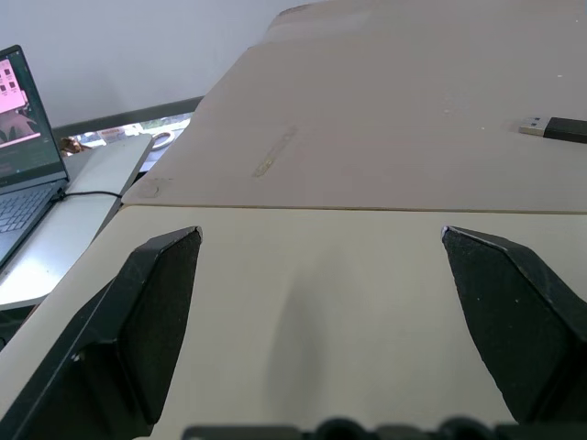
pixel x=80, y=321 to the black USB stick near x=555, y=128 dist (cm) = 22
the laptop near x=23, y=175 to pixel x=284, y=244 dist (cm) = 65
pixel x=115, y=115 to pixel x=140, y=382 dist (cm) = 83
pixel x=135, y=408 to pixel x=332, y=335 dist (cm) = 8
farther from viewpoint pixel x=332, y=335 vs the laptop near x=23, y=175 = laptop near x=23, y=175
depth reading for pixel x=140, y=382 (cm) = 6
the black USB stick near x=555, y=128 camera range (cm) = 18
